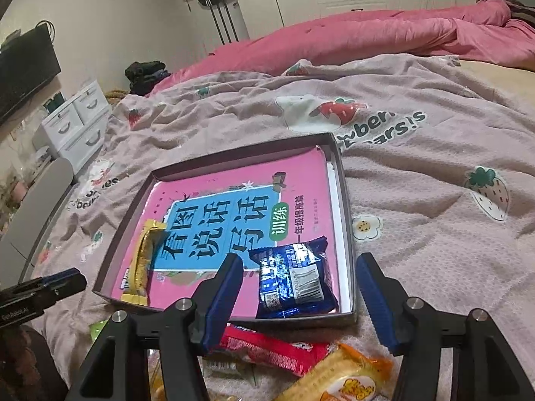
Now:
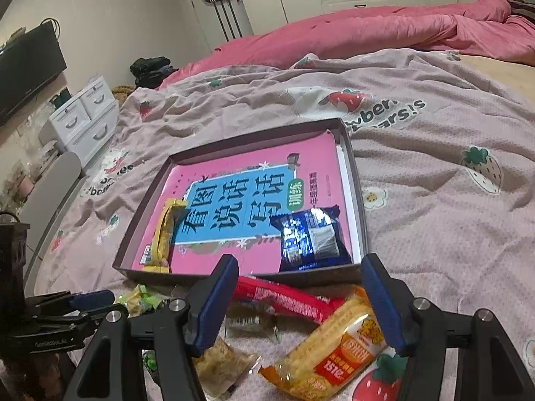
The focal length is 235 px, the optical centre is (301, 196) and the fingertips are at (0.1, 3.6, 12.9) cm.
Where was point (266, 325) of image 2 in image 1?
[243, 371]
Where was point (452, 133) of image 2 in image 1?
[455, 151]
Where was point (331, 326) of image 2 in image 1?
[311, 382]
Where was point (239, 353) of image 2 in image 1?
[217, 395]
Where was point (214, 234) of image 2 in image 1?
[193, 263]
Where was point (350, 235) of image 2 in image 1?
[338, 272]
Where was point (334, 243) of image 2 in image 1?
[318, 287]
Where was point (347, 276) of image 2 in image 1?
[332, 323]
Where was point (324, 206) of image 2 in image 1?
[309, 237]
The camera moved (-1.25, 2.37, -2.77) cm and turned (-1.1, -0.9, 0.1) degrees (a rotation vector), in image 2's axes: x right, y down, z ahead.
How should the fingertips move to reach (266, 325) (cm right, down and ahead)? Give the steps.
Match in image 1: (243, 371)
Lens distortion: too large to triangulate
Depth: about 16.9 cm
Right of the camera: about -2.8 cm
Down from the camera: about 10.5 cm
Offset = (right, down, depth) - fingertips = (-2.8, 10.5, 16.9) - (0.1, 3.6, 12.9) = (-2.9, 6.9, 4.0) cm
Would the fingertips close on that exact spot? no
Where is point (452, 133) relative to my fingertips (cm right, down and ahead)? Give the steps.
Match in image 1: (455, 151)
Lens distortion: too large to triangulate
Depth: about 24.8 cm
Right of the camera: about 19.4 cm
Down from the camera: about -8.1 cm
Offset = (right, down, depth) - fingertips = (19.4, -8.1, 24.8) - (0.1, 3.6, 12.9) = (19.3, -11.7, 11.9) cm
Would the fingertips close on that exact spot? no
